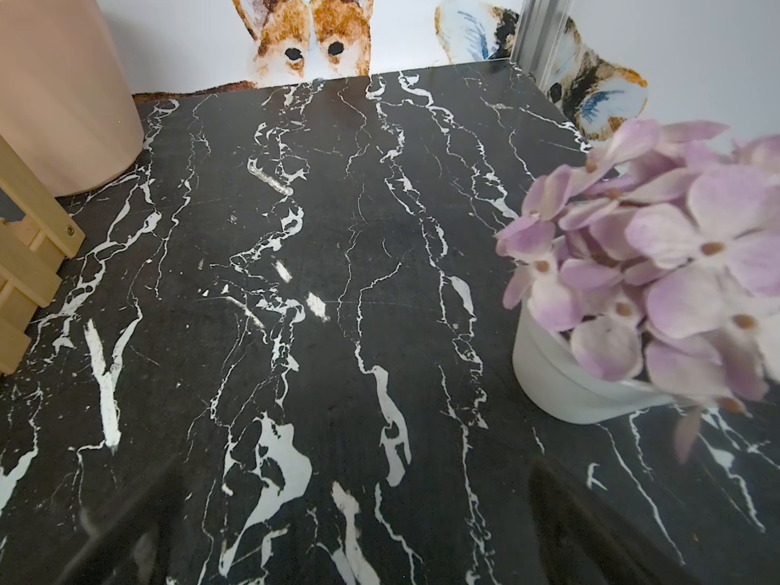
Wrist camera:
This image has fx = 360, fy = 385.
vertical gripper-frame offset to the beige succulent pot at (x=28, y=77)?
up 91 millimetres

gripper to the beige succulent pot at (x=28, y=77): go left or go right?
left

From this vantage point, how far off is the beige succulent pot at (x=28, y=77)?
approx. 220 millimetres

